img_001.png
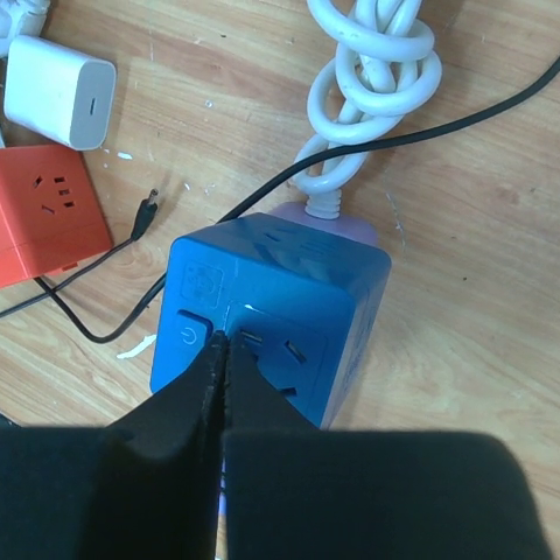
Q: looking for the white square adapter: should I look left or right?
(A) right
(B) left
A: (B)
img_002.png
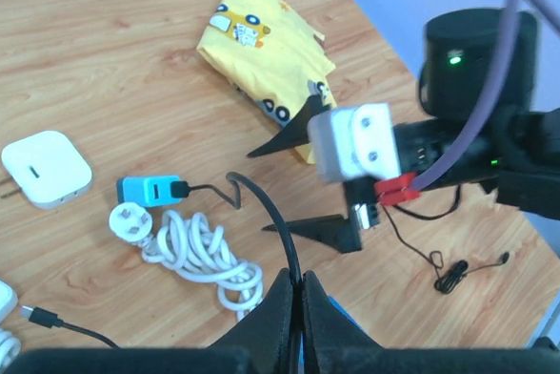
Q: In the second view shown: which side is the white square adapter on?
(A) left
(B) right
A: (A)
